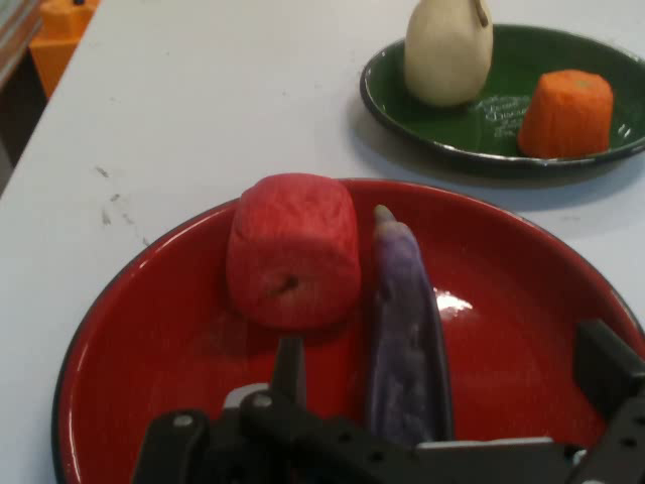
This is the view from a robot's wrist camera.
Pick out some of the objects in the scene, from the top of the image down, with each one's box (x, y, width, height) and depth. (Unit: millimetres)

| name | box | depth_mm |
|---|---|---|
| cream pear-shaped toy | [404, 0, 89, 107] | 440 |
| orange plastic object | [29, 0, 70, 98] | 827 |
| green plate | [361, 24, 284, 145] | 452 |
| orange toy carrot | [518, 70, 96, 88] | 391 |
| red toy apple | [227, 173, 134, 157] | 272 |
| red plate | [52, 179, 593, 305] | 291 |
| purple eggplant | [367, 206, 87, 241] | 233 |

